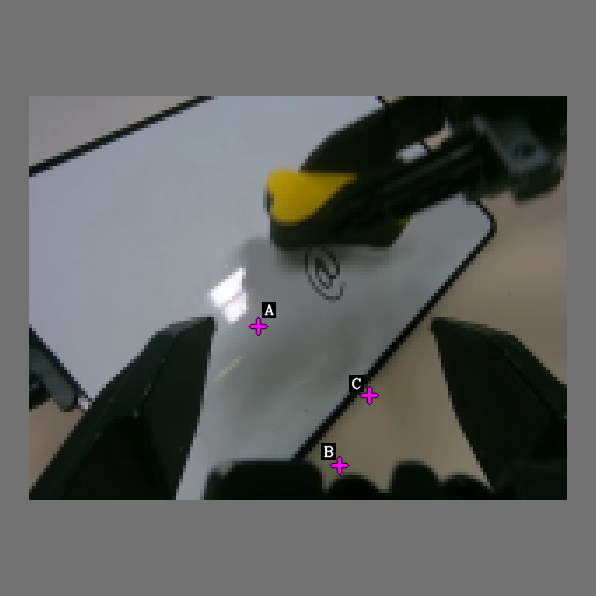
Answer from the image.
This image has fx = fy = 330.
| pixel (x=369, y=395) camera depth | 18 cm |
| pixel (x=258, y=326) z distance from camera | 17 cm |
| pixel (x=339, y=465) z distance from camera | 16 cm |
